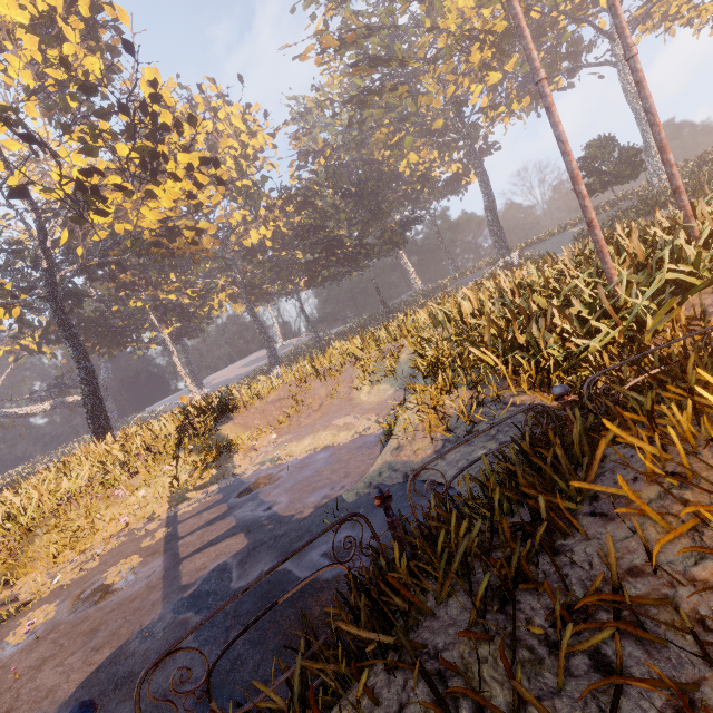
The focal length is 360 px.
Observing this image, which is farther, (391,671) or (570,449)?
(570,449)

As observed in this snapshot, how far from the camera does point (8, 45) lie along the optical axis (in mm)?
19125

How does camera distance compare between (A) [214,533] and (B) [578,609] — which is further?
(A) [214,533]

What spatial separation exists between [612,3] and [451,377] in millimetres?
7301

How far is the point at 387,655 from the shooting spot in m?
2.02

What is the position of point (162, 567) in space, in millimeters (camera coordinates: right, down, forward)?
(-3568, 3875, 6543)

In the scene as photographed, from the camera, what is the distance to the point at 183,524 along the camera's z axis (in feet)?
27.9

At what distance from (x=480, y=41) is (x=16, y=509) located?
38031mm

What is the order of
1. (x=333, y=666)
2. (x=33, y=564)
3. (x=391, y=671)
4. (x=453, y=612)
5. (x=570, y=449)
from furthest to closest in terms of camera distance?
1. (x=33, y=564)
2. (x=570, y=449)
3. (x=333, y=666)
4. (x=453, y=612)
5. (x=391, y=671)

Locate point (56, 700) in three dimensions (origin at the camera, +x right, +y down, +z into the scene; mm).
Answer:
(-3454, 3954, 4102)

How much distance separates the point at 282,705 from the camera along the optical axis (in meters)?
2.12

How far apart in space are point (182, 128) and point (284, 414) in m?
17.6

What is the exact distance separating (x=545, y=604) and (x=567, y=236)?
134 feet

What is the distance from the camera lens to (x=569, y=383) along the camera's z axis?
5410 millimetres

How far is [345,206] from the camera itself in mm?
37000

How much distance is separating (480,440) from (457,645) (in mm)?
4094

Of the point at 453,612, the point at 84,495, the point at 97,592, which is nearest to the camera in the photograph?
the point at 453,612

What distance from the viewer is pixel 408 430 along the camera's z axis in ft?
22.9

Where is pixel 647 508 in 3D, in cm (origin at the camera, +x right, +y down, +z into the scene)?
(135, 70, 165)

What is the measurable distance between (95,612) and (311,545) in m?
3.95

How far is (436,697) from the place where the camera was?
1.46m

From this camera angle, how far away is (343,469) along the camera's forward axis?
7.84 m

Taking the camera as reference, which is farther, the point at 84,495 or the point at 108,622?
the point at 84,495
